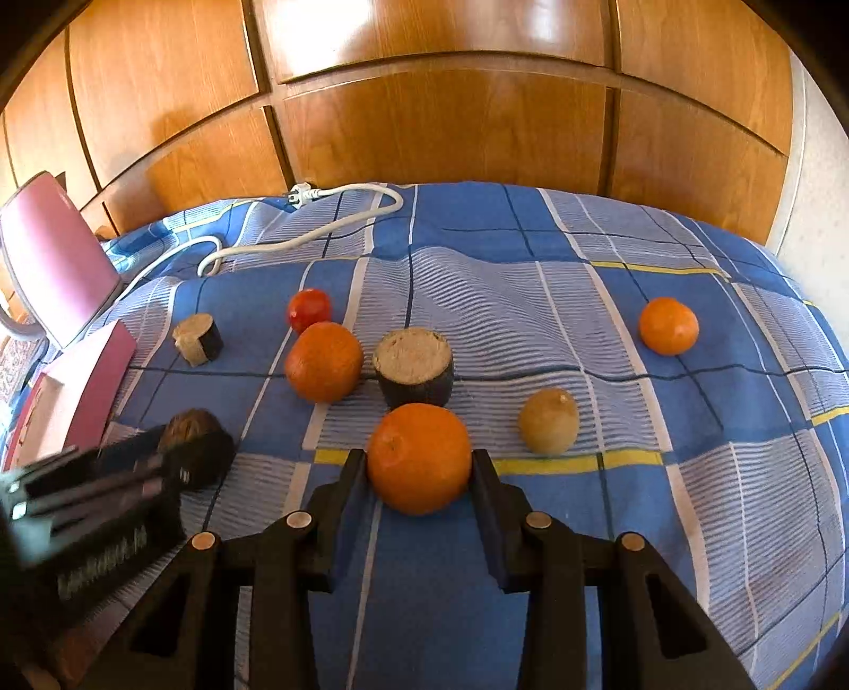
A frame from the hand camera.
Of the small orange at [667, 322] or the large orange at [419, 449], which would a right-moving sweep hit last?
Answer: The small orange.
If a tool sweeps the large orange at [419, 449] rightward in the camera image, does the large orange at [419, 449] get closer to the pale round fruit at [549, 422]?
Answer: Yes.
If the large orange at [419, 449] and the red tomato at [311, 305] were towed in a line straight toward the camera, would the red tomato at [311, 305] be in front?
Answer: No.
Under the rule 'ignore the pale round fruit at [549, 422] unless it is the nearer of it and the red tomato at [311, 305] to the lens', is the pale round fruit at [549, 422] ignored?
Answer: No.
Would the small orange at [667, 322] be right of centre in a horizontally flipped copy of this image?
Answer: No.
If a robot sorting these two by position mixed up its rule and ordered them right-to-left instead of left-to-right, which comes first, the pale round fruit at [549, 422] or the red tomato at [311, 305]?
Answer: The pale round fruit.
